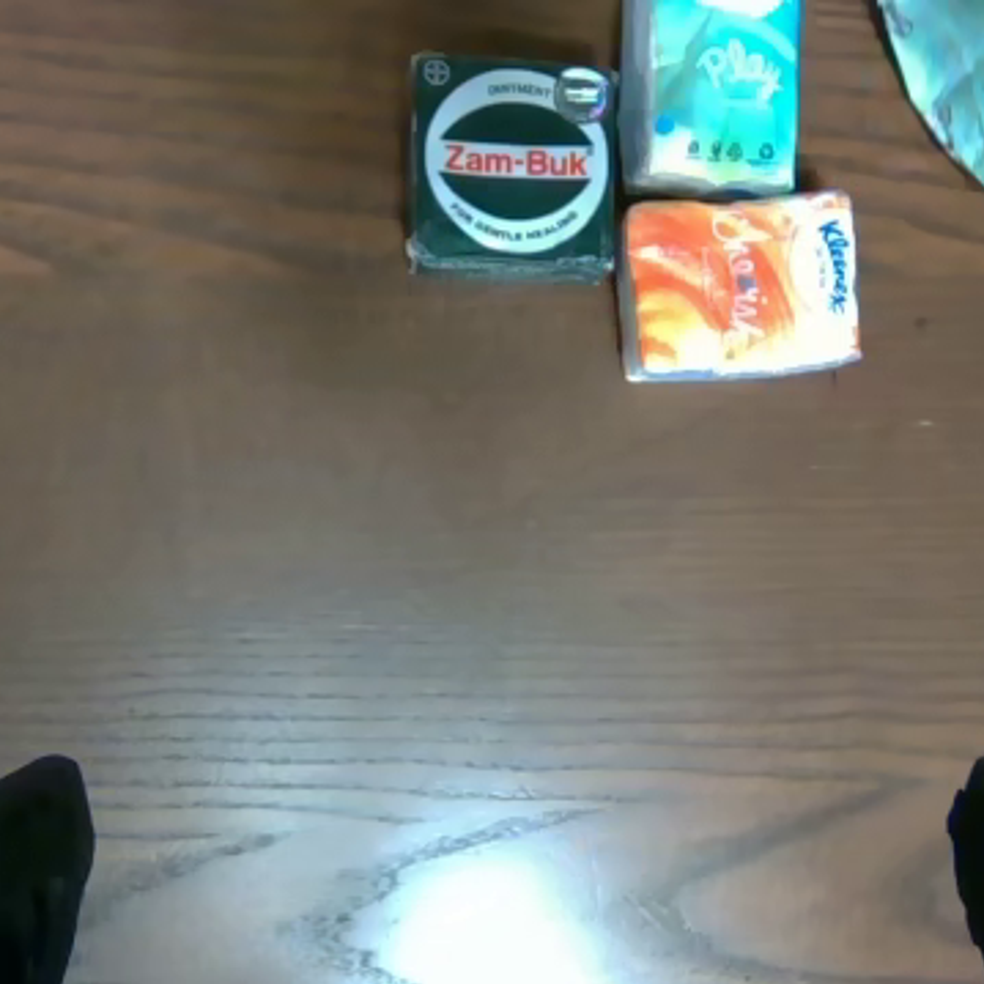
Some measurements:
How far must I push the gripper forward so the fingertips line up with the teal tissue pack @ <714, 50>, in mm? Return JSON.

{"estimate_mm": 229}

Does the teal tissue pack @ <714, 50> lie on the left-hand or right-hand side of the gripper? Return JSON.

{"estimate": "right"}

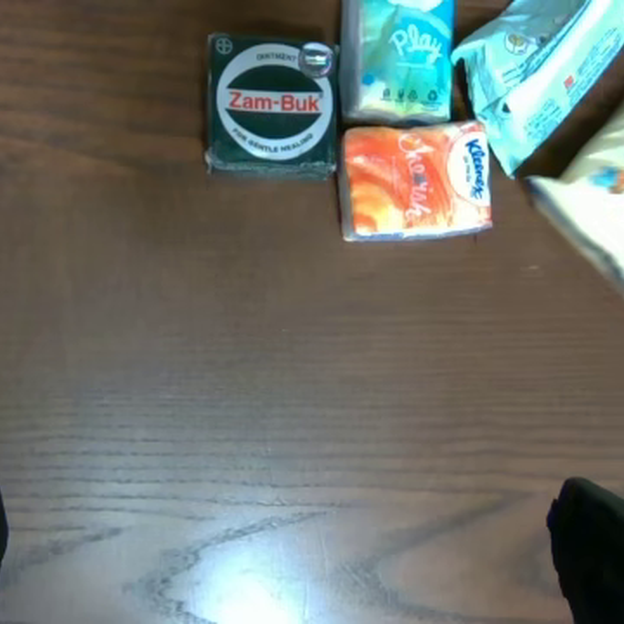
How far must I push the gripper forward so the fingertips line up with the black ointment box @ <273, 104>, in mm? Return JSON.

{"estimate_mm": 215}

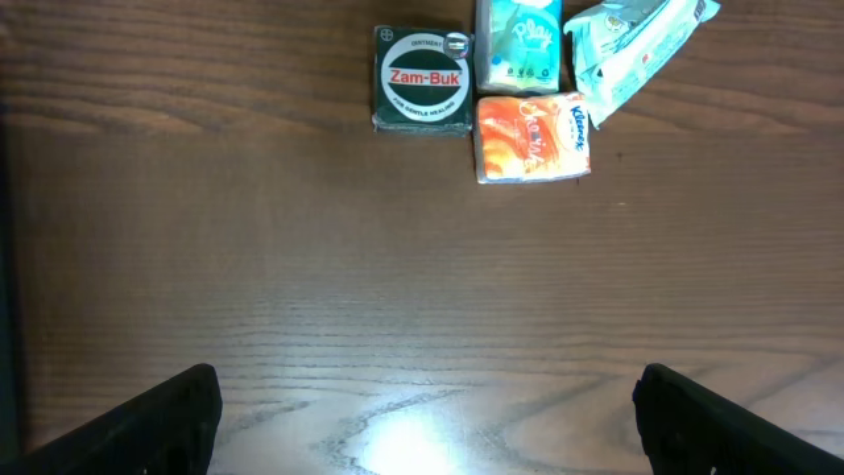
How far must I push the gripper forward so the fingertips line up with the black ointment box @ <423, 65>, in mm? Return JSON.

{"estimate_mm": 219}

